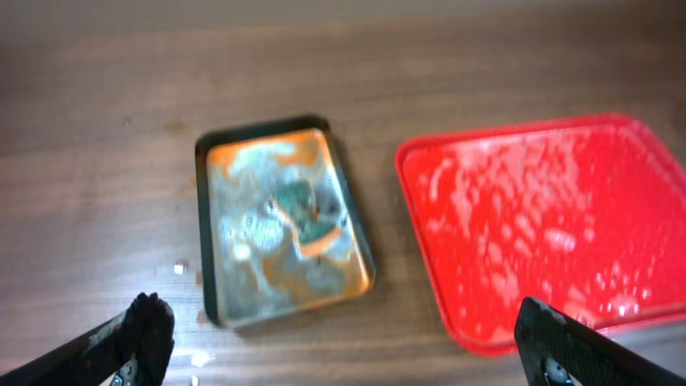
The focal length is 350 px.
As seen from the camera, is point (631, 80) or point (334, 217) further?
point (631, 80)

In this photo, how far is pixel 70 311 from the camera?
389 millimetres

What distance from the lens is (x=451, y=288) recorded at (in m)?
0.409

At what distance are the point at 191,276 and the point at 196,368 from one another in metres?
0.103

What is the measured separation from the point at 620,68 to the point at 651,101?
87 mm

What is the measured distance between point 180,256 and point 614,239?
553mm

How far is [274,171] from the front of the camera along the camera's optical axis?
48.0 centimetres

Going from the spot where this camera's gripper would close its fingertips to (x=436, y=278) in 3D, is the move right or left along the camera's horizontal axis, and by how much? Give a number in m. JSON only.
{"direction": "right", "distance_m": 0.111}

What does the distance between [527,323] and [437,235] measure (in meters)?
0.362

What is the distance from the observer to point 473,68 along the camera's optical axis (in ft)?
2.031

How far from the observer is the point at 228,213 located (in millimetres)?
445

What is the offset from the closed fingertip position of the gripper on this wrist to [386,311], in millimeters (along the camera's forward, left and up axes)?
(302, -50, -101)

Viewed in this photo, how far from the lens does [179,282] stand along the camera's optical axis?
40.8cm

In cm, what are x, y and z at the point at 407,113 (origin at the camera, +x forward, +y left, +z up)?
(55.9, -10.3, 13.0)

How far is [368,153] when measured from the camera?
0.514m

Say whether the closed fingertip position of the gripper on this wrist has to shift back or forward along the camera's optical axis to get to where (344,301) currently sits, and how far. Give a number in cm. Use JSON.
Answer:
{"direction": "forward", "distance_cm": 30.6}

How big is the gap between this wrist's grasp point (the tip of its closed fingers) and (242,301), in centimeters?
32.5

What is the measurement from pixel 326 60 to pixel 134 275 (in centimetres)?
45.1

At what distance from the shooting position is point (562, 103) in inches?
22.77

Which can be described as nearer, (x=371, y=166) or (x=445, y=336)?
(x=445, y=336)

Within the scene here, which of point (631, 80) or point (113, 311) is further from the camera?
point (631, 80)

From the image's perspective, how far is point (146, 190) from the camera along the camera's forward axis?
1.548 feet

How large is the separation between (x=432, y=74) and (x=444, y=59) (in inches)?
1.94

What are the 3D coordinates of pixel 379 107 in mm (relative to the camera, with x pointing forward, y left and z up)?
(563, -59, 139)

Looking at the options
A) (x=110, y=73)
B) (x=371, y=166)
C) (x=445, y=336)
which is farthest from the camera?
(x=110, y=73)

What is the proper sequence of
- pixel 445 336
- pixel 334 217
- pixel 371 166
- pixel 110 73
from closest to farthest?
1. pixel 445 336
2. pixel 334 217
3. pixel 371 166
4. pixel 110 73

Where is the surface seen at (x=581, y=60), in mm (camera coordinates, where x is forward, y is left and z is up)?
(638, -441, 247)
